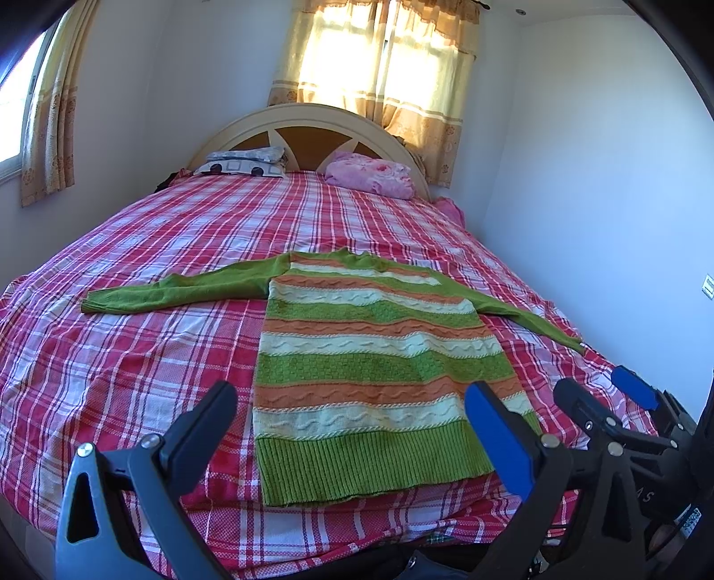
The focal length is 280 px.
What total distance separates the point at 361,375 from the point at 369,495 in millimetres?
165

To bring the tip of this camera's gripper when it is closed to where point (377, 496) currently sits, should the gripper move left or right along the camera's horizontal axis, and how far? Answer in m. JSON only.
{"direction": "right", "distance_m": 0.029}

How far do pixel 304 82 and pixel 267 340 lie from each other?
197.4 cm

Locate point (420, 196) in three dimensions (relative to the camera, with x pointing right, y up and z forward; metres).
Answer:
(0.543, 0.826, 1.914)

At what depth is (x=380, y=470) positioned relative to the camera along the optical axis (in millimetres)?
244

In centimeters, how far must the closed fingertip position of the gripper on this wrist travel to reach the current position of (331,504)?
18.0

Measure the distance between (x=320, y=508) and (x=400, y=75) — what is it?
2.31m

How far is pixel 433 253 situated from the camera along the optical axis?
839mm

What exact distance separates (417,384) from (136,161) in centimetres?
240.4

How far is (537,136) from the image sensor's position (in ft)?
4.53

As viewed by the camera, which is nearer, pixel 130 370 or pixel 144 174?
pixel 130 370

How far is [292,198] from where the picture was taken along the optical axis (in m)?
1.10

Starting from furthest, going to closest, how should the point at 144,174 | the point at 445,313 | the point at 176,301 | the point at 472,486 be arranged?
the point at 144,174 → the point at 445,313 → the point at 176,301 → the point at 472,486

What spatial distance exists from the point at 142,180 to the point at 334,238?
6.856ft

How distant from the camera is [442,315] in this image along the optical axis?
19.97 inches

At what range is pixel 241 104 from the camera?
1.52m

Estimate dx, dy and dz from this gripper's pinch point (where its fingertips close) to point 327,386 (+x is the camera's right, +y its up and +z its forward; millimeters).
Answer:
(-26, -65, 195)

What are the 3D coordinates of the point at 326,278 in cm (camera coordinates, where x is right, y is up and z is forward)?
(-4.2, 5.1, 52.3)

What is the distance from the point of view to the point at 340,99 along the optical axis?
157.7 cm

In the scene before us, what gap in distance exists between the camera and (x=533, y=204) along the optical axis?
1565 millimetres

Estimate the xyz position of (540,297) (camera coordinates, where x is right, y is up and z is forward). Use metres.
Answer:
(0.641, 0.024, 0.751)

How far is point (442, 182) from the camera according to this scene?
192.6 centimetres

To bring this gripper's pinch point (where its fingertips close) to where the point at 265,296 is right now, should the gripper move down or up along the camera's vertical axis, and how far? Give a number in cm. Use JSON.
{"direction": "up", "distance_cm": 5.1}

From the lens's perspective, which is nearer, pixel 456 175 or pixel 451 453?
pixel 451 453

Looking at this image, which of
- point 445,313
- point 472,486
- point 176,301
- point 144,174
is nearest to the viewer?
point 472,486

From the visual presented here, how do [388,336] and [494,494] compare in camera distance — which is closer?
[494,494]

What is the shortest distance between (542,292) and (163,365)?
2.00m
